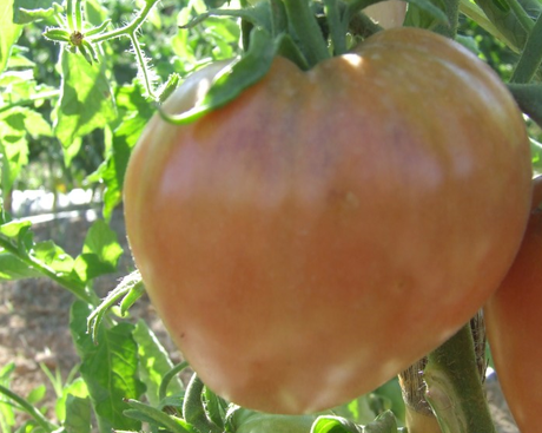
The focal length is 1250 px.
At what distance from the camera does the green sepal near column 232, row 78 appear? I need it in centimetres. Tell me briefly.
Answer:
Estimated at 30.2 cm.
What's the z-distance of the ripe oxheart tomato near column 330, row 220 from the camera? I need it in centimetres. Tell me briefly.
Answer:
It's 29.7 cm away.
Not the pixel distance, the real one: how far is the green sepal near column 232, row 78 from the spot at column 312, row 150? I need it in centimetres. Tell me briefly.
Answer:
Approximately 2.7 cm.
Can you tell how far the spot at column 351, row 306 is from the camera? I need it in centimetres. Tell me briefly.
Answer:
Somewhere near 30.4 cm.
